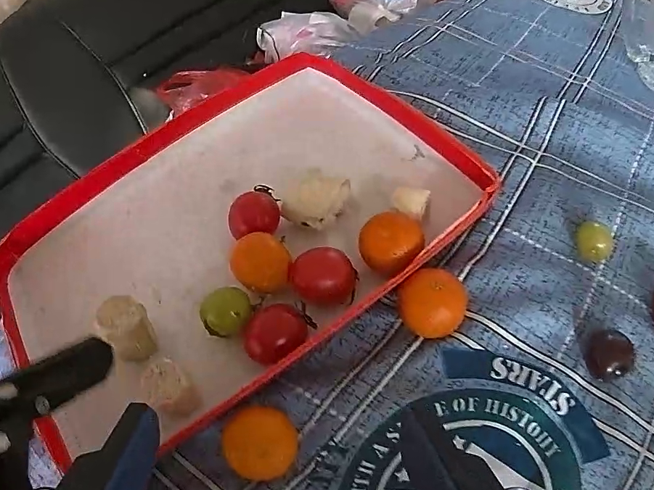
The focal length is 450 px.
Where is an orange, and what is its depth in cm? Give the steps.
Location: (432, 298)
Edges: (433, 268), (433, 338)
Size in pixels = 338 − 268 = 70 px
True size ≈ 3.5 cm
Distance = focal length × true size / size in pixels = 450 × 3.5 / 70 = 22.5 cm
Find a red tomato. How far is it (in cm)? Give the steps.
Location: (323, 275)
Edges: (289, 276), (357, 276)
Size in pixels = 357 − 289 = 68 px
True size ≈ 3.6 cm
Distance = focal length × true size / size in pixels = 450 × 3.6 / 68 = 23.8 cm
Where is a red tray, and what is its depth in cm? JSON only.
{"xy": [141, 226], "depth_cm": 30.1}
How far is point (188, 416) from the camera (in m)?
0.224
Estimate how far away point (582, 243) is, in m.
0.219
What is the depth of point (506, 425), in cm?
19.1
